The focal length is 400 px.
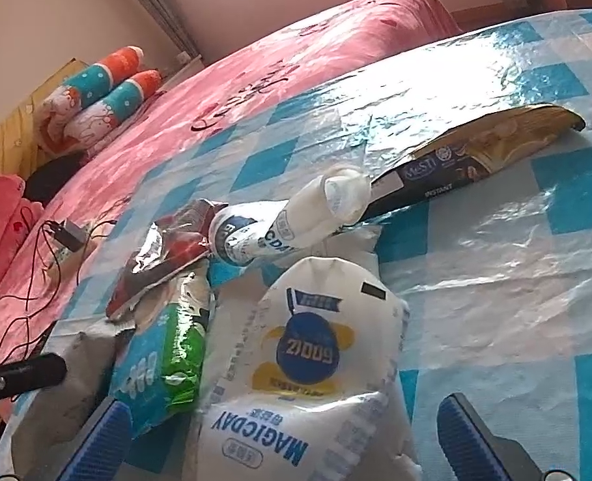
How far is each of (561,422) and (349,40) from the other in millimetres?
954

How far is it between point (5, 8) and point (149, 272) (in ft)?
9.745

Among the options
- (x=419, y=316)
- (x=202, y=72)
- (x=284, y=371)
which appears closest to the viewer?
(x=284, y=371)

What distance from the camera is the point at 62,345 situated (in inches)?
12.46

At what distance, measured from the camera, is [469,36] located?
334 millimetres

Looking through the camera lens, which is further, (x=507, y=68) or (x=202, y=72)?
(x=202, y=72)

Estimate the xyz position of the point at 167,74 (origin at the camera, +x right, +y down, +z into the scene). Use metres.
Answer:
(-0.935, -1.254, 2.700)

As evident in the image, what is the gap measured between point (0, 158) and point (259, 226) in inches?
94.68

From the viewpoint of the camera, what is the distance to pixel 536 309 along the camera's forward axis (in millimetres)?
128

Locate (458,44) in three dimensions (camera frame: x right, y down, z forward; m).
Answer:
(0.154, -0.193, 0.331)

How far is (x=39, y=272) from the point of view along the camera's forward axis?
995mm

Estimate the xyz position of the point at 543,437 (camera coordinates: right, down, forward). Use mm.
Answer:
(78, 58, 96)

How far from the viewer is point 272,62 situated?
3.628 ft

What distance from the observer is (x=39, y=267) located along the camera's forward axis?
1.032 meters

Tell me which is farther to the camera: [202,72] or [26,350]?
[202,72]

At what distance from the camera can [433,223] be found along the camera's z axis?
0.617ft

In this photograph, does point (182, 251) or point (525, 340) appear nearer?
point (525, 340)

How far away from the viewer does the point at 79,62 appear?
2301 millimetres

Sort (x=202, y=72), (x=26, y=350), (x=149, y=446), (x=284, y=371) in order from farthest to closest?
(x=202, y=72) → (x=26, y=350) → (x=149, y=446) → (x=284, y=371)

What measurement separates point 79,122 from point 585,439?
7.413 ft

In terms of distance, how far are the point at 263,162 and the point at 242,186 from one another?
2.9 cm

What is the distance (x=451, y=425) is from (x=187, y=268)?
0.535 feet

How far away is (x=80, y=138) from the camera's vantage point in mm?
1873
